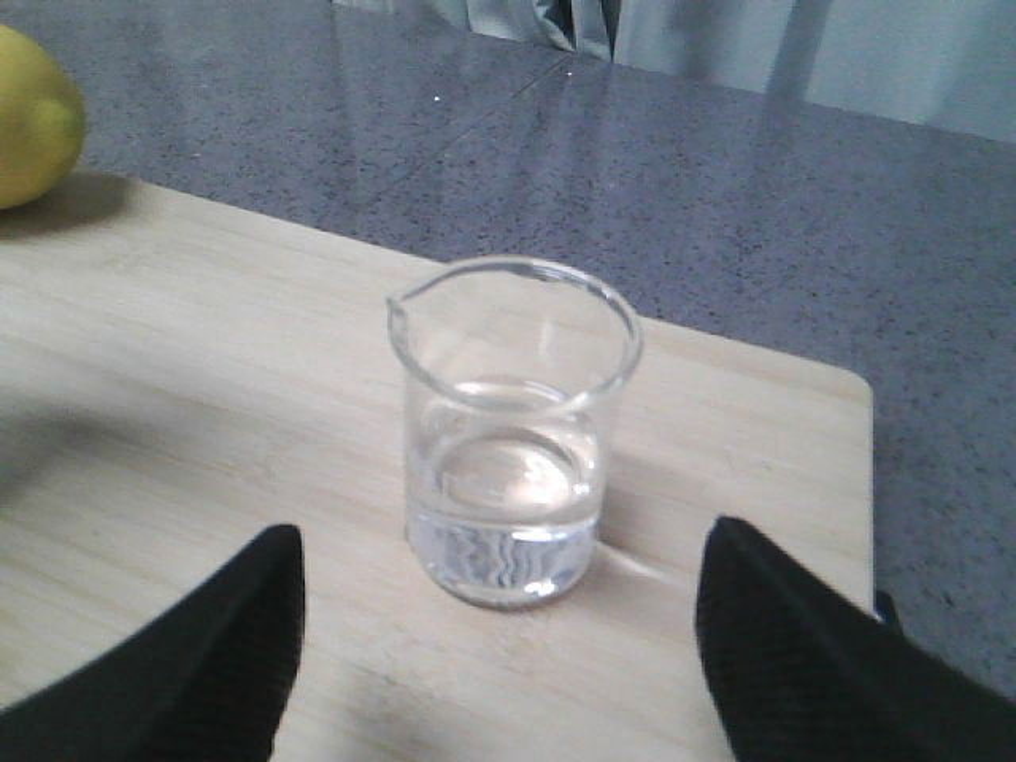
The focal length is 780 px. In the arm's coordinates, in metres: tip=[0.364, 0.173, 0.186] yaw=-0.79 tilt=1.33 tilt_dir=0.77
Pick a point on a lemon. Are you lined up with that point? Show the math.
Lemon: at (40, 99)
Going straight down, the gripper lands at: (508, 747)
Offset right in the picture ≈ -0.151 m
Offset up in the picture ≈ 0.182 m
Picture right, in the arm's axes = (cos(yaw), sin(yaw)) = (cos(-0.79), sin(-0.79)) = (0.704, -0.710)
Picture up, in the arm's axes = (-sin(yaw), cos(yaw)) = (0.710, 0.704)
Move = offset right × picture right + offset up × picture up = -0.151 × (0.704, -0.710) + 0.182 × (0.710, 0.704) = (0.023, 0.235) m
Goal = tip + move = (0.364, 0.173) + (0.023, 0.235) = (0.387, 0.408) m
Distance to move = √(0.023² + 0.235²) = 0.236 m
Lined up (within 0.02 m)? 0.236 ≥ 0.02, so no
